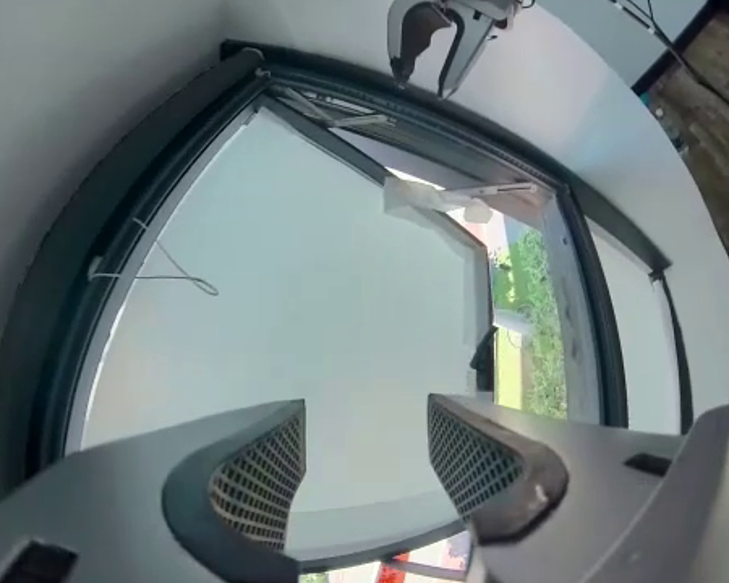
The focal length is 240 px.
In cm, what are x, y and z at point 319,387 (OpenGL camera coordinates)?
(-7.2, -15.5, -38.0)

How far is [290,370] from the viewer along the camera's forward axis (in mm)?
365

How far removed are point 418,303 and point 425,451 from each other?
319 mm

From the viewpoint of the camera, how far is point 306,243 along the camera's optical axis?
44.1 cm

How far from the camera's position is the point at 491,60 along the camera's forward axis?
32.2cm

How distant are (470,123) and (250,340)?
23.88 inches

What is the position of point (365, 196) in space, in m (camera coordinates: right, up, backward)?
(0.001, 0.225, -0.554)

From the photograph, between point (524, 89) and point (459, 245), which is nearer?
point (524, 89)

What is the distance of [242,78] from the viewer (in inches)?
13.12

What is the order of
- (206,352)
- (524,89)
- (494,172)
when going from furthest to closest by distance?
(494,172) → (524,89) → (206,352)

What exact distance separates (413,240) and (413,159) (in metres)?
0.20

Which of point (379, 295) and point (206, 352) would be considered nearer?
point (206, 352)

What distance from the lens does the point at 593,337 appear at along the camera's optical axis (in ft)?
1.18

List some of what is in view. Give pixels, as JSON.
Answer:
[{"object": "cord", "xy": [198, 282]}]

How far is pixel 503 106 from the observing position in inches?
15.69

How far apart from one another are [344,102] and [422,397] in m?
0.63

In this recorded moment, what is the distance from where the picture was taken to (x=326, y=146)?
1.673 ft

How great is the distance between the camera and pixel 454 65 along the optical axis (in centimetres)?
17.7
